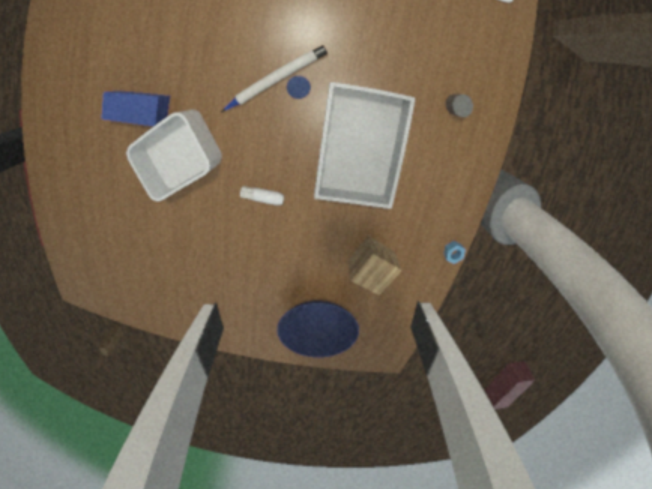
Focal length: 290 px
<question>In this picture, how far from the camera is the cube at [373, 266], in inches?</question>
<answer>Around 13.0 inches.</answer>
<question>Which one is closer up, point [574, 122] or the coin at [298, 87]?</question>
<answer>The nearer one is the coin at [298, 87].</answer>
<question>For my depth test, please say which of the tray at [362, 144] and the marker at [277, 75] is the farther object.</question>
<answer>It would be the tray.</answer>
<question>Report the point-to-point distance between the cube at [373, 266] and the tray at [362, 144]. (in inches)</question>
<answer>Approximately 5.5 inches.</answer>
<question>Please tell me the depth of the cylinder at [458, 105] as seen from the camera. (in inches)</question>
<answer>10.2 inches.</answer>
